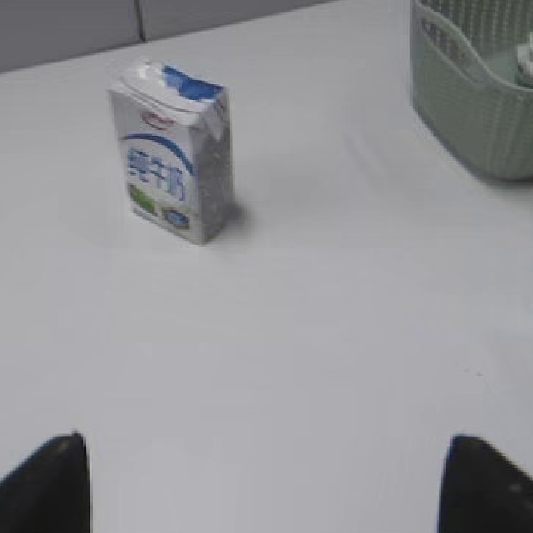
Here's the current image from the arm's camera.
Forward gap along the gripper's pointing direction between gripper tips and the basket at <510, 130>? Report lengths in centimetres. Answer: about 35.7 cm
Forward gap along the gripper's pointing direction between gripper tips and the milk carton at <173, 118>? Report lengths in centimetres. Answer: about 31.2 cm
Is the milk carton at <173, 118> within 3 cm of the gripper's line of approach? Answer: no
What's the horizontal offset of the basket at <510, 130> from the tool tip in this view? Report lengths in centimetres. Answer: right by 15.8 cm
